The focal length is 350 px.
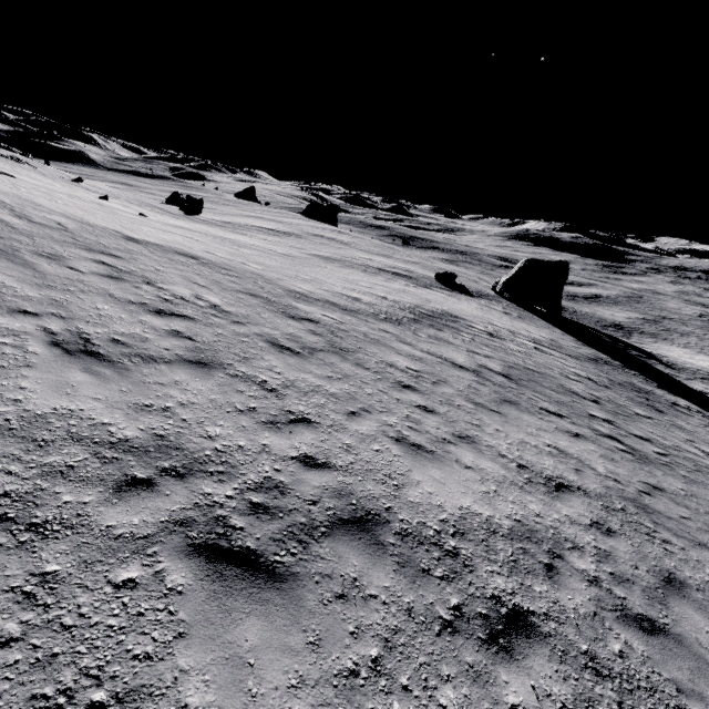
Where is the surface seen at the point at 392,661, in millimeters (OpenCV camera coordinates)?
(378, 3040, 3506)

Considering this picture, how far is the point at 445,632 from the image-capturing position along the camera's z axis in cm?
400

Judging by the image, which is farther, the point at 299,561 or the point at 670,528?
the point at 670,528

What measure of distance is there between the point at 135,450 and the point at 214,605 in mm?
2129

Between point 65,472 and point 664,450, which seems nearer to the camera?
point 65,472

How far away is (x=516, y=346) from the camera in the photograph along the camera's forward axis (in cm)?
2055

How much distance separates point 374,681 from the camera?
329cm

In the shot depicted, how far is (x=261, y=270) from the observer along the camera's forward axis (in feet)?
56.1

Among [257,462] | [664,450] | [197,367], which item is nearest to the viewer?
[257,462]

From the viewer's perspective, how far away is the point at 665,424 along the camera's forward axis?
1612 centimetres

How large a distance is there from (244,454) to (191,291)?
259 inches

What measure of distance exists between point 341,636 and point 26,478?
139 inches

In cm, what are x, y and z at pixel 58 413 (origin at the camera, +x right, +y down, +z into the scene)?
(-365, 73, 437)

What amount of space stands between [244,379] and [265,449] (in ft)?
6.41

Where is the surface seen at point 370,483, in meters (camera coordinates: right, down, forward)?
(0.25, 2.04, 5.60)

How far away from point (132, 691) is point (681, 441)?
63.3 feet

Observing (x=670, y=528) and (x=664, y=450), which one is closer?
(x=670, y=528)

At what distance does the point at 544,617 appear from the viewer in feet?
15.2

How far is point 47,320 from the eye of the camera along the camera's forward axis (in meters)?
5.98

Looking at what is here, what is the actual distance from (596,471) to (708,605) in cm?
336

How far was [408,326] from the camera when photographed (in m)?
16.4

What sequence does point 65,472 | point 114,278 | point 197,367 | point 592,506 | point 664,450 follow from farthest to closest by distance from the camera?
point 664,450, point 114,278, point 592,506, point 197,367, point 65,472

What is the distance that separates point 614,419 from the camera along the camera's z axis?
13.9 m
